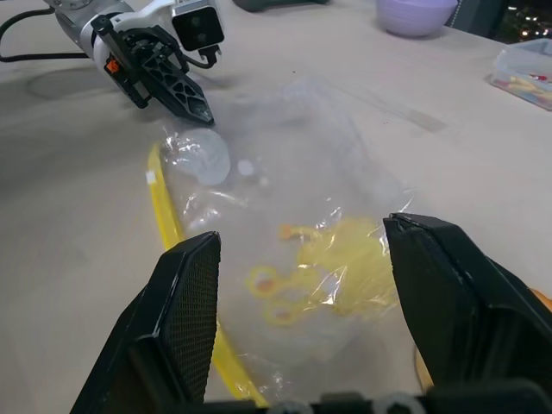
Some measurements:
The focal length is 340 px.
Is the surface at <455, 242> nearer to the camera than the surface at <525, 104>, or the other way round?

surface at <455, 242>

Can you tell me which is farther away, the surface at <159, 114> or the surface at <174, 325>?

surface at <159, 114>

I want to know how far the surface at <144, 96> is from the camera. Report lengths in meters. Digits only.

0.303

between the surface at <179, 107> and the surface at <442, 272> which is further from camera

surface at <179, 107>

